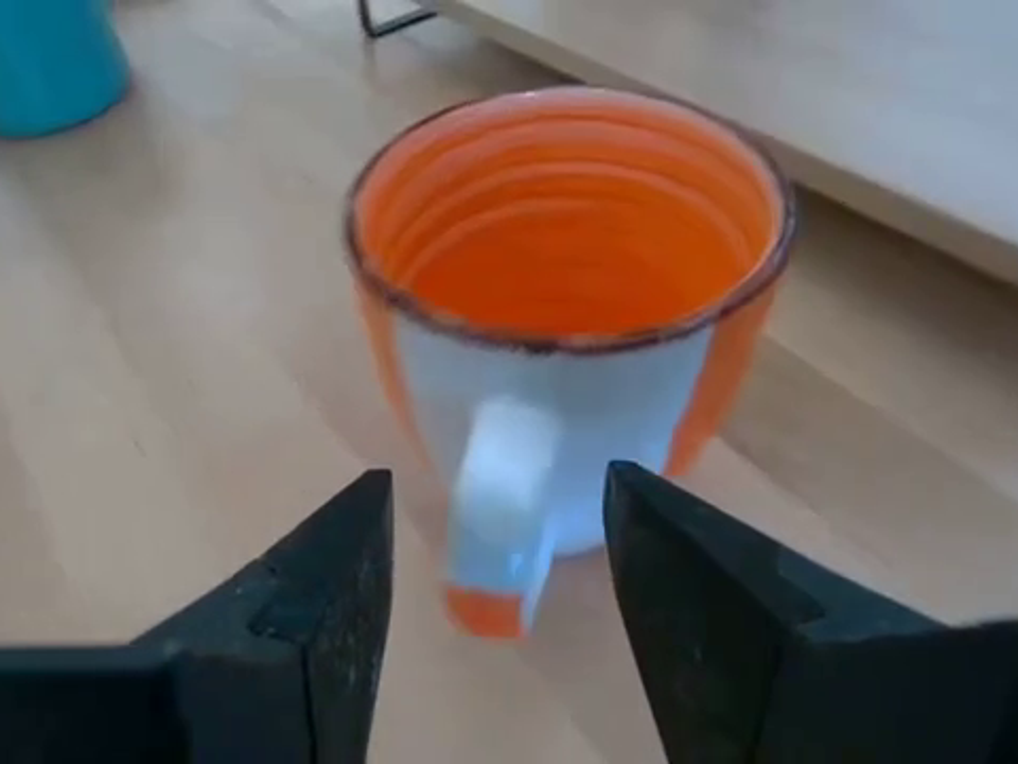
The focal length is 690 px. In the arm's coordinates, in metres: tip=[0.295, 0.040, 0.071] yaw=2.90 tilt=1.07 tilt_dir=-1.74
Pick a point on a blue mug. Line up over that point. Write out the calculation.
Blue mug: pixel (26, 54)
Spot straight below the gripper: (500, 502)
Offset right in the image ~ -0.230 m
Offset up in the image ~ 0.306 m
Image right, in the arm's axes = (cos(yaw), sin(yaw)) = (cos(2.90), sin(2.90)) = (-0.971, 0.239)
Image up, in the arm's axes = (-sin(yaw), cos(yaw)) = (-0.239, -0.971)
Move = offset right * image right + offset up * image up = -0.230 * (-0.971, 0.239) + 0.306 * (-0.239, -0.971) = (0.150, -0.352) m
New position = tip + move = (0.295, 0.040) + (0.150, -0.352) = (0.445, -0.312) m
Length of the move = sqrt(0.150**2 + (-0.352)**2) = 0.383 m
Lined up before moving (within 0.02 m)? 0.383 >= 0.02, so no
